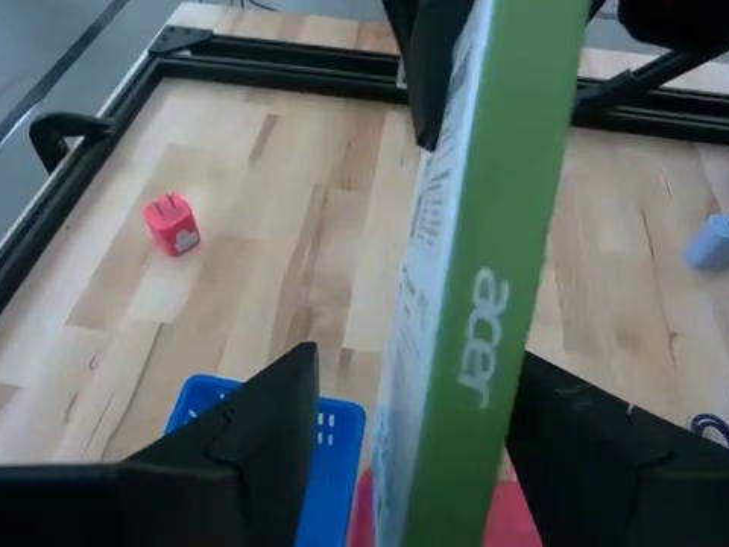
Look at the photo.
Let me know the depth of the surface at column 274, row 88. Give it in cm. approximately 60.8 cm
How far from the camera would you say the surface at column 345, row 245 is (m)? approximately 0.471 m
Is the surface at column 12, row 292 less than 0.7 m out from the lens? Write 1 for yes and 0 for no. 1
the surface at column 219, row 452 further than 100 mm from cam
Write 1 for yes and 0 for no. 0
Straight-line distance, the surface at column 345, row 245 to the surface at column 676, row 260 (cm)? approximately 32.6 cm
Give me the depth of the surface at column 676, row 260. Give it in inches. approximately 19.0 in
